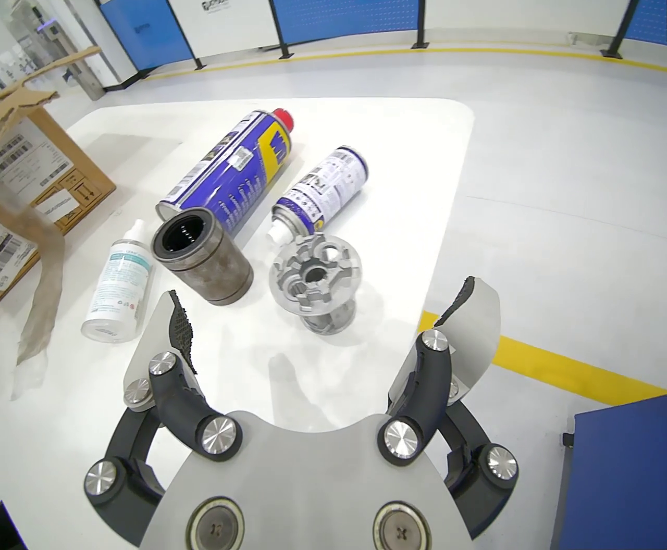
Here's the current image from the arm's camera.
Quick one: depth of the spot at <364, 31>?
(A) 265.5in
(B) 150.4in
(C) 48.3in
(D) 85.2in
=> D
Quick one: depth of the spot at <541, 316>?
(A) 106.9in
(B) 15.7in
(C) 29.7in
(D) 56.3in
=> C
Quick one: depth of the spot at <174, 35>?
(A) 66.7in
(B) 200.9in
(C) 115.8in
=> C
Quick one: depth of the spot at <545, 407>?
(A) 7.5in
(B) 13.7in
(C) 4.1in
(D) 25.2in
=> D
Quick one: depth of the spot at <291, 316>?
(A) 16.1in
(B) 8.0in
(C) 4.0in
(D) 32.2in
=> B
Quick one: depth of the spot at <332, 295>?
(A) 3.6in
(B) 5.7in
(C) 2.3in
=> B
